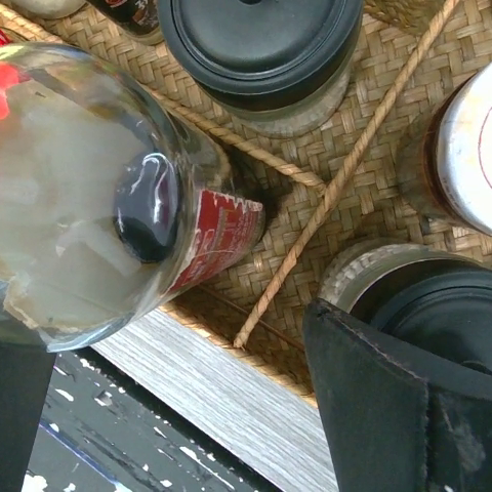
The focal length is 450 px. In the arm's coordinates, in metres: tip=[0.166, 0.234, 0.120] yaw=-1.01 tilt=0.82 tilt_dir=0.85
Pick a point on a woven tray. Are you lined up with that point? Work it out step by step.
Woven tray: at (233, 297)
Spot straight below the gripper: (238, 265)
Offset right in the picture ≈ -0.004 m
Offset up in the picture ≈ -0.019 m
Picture right, in the arm's axes = (cos(yaw), sin(yaw)) = (cos(-1.01), sin(-1.01)) = (0.532, -0.847)
Picture up, in the arm's axes = (-sin(yaw), cos(yaw)) = (0.847, 0.532)
Move = offset right × picture right + offset up × picture up = -0.004 × (0.532, -0.847) + (-0.019) × (0.847, 0.532) = (-0.018, -0.007) m
New position = tip + move = (0.166, 0.234) + (-0.018, -0.007) = (0.148, 0.227) m
Length of the move = √((-0.018)² + (-0.007)²) = 0.019 m
Lined up (within 0.02 m)? 0.019 < 0.02, so yes
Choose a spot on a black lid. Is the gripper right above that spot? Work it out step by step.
Black lid: at (459, 310)
Spot straight below the gripper: (238, 265)
Offset right in the picture ≈ 0.081 m
Offset up in the picture ≈ 0.006 m, after correcting for the viewing angle (in raw pixels, the point is below the landing spot)
Picture right, in the arm's axes = (cos(yaw), sin(yaw)) = (cos(-1.01), sin(-1.01)) = (0.532, -0.847)
Picture up, in the arm's axes = (-sin(yaw), cos(yaw)) = (0.847, 0.532)
Move = offset right × picture right + offset up × picture up = 0.081 × (0.532, -0.847) + 0.006 × (0.847, 0.532) = (0.048, -0.065) m
New position = tip + move = (0.166, 0.234) + (0.048, -0.065) = (0.214, 0.169) m
Length of the move = √(0.048² + (-0.065)²) = 0.081 m
Lined up (within 0.02 m)? 0.081 ≥ 0.02, so no
